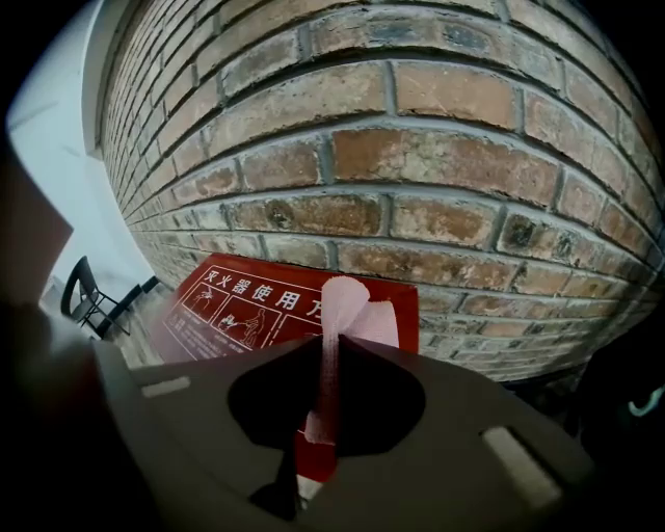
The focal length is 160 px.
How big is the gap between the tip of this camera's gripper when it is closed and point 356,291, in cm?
4.1

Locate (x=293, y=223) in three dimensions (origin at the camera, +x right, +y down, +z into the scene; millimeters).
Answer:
(-51, -46, 195)

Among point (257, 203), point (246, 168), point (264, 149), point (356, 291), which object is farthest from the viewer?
point (257, 203)

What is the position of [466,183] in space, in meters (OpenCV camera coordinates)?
(0.118, -0.068, 0.106)

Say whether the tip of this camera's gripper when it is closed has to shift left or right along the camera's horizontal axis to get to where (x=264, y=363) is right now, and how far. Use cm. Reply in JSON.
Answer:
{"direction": "left", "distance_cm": 2.2}

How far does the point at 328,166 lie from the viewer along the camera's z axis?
0.140m

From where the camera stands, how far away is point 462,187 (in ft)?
0.359

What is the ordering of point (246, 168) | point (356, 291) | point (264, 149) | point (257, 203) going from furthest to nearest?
point (257, 203) > point (246, 168) > point (264, 149) > point (356, 291)

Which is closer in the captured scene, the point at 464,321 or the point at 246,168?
the point at 246,168

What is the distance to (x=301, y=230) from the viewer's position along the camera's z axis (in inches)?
7.76

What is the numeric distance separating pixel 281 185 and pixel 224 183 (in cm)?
10.2

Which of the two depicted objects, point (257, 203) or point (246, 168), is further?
point (257, 203)

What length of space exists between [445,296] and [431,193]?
141 millimetres

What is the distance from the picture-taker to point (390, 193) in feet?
0.451

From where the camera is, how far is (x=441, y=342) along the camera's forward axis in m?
0.247

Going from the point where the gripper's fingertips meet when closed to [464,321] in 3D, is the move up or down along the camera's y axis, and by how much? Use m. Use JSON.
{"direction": "down", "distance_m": 0.046}

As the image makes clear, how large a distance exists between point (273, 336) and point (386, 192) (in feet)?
0.571

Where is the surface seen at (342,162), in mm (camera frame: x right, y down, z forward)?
(9, -92, 134)

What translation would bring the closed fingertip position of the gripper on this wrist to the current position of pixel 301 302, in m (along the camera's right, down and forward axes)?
(-0.027, -0.007, 0.057)

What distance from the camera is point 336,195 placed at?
15.6cm

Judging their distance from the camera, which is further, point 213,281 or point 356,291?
point 213,281

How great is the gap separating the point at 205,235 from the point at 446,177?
1.361ft

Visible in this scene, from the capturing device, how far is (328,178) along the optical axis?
0.482 ft

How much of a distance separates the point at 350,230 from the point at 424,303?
0.151m

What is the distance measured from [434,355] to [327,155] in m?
0.421

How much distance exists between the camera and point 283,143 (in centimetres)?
13.7

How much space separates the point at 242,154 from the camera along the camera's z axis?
155 mm
